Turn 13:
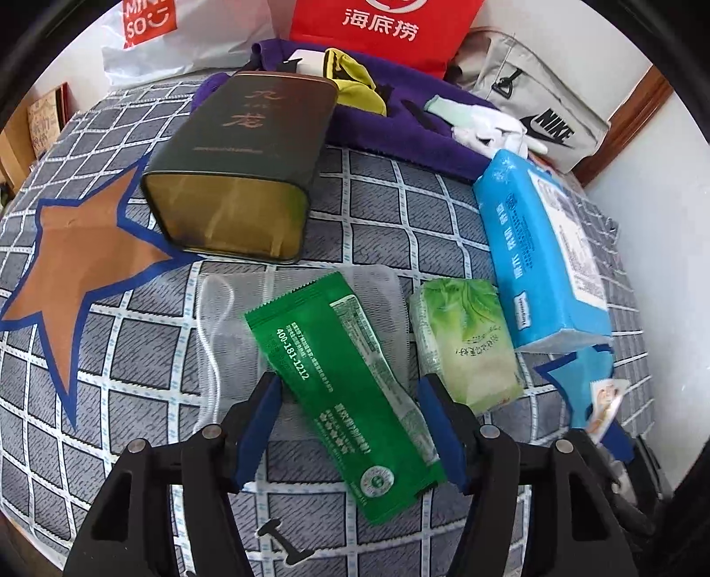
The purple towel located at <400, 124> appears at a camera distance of 17.5 centimeters.
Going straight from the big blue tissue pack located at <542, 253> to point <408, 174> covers 12.4 centimeters.
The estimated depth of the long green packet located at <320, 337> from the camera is 12.6 centimeters.
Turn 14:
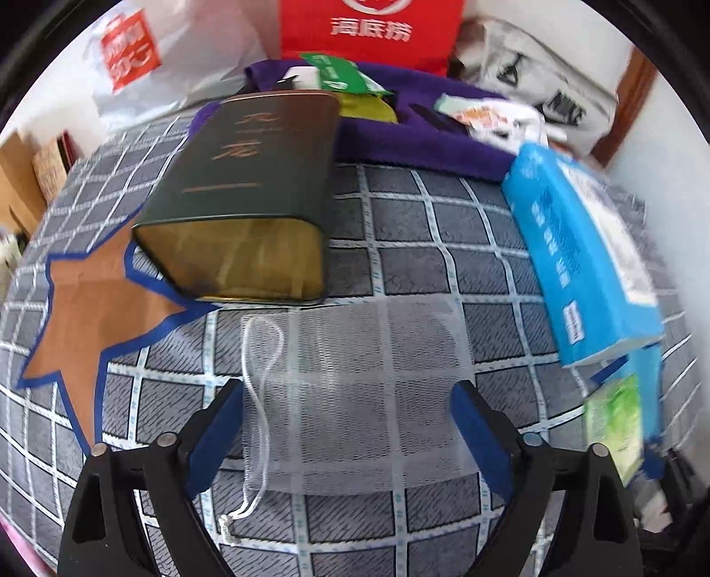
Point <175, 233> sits 8.2 centimeters from the camera.
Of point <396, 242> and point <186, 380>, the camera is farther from point <396, 242>.
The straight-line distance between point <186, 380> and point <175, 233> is 7.0 centimeters.
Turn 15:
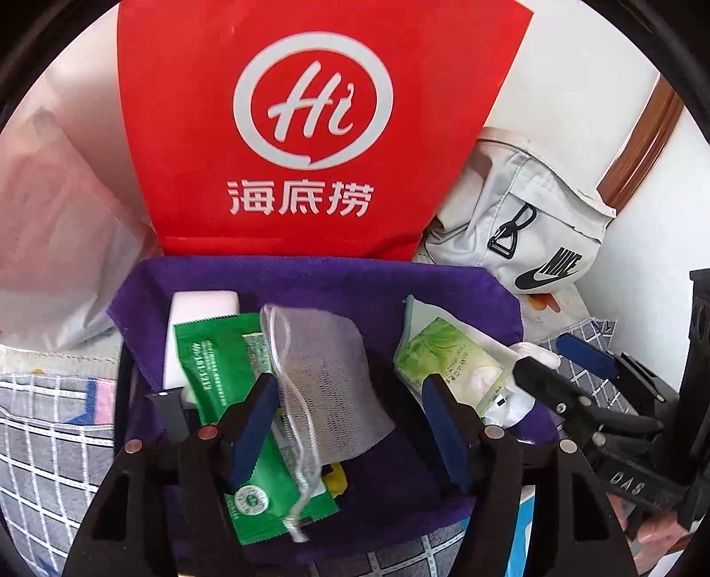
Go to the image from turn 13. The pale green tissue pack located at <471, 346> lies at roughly 13.2 centimeters from the camera.
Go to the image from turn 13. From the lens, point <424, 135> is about 18.0 centimeters away.
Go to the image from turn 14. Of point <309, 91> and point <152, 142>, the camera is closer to point <309, 91>.
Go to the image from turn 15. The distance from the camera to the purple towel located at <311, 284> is 21.8 centimeters.
